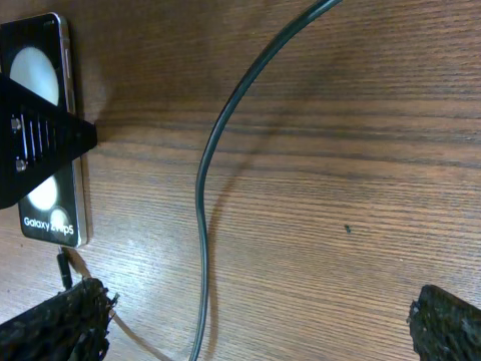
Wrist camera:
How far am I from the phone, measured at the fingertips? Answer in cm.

24.7 centimeters

